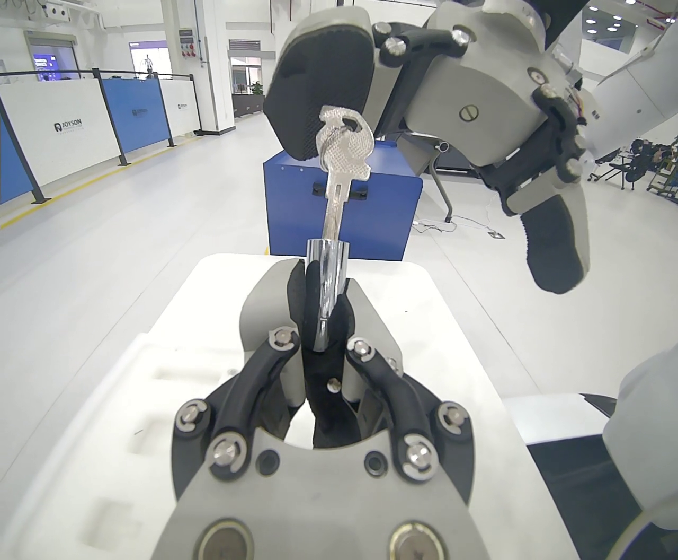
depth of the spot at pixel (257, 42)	5549mm.
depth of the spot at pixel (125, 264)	1623mm.
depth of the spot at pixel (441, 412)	71mm.
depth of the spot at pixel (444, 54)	100mm.
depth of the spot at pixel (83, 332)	1172mm.
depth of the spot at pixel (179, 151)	4146mm.
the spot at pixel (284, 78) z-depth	98mm.
